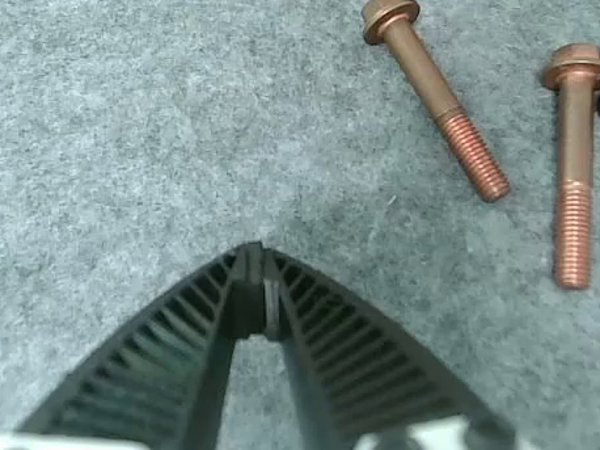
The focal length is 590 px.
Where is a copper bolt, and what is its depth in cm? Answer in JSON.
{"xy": [388, 13], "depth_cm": 19.2}
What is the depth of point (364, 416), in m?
0.081
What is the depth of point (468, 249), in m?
0.174
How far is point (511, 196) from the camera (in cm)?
18.1
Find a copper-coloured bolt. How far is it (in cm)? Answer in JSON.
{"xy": [578, 70], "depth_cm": 18.2}
